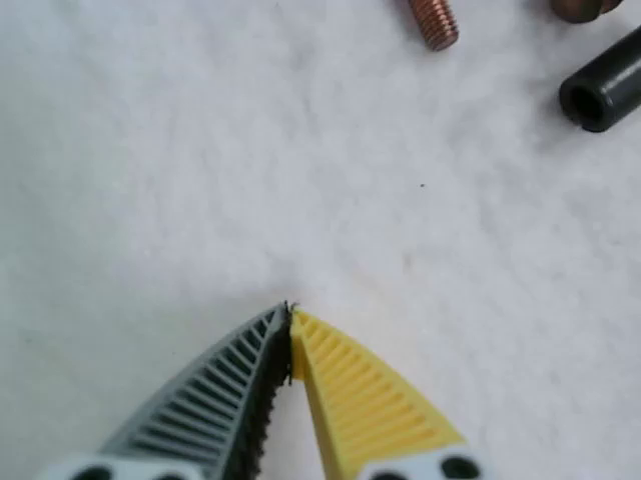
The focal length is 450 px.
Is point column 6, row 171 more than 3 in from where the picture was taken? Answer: Yes
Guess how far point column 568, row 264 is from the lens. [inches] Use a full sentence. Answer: Point column 568, row 264 sits 5.7 in from the camera.
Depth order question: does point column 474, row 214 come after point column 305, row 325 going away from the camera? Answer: Yes
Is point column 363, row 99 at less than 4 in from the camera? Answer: No
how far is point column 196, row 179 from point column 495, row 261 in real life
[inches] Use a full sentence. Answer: The straight-line distance between point column 495, row 261 and point column 196, row 179 is 4.0 in.
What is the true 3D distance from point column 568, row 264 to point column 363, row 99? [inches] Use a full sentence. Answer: Going straight from point column 568, row 264 to point column 363, row 99 covers 3.4 in.
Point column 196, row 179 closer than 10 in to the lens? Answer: Yes
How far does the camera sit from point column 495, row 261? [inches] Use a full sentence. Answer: The scene depth at point column 495, row 261 is 5.8 in.
